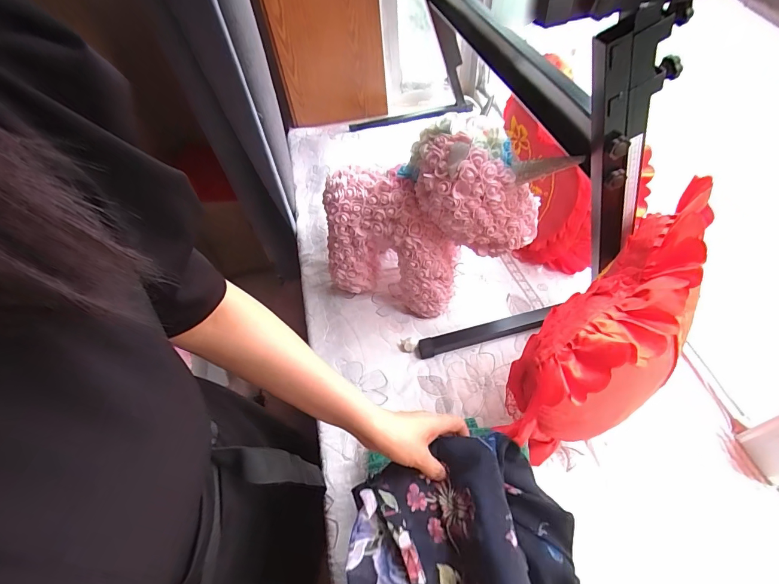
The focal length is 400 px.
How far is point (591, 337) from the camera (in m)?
0.477
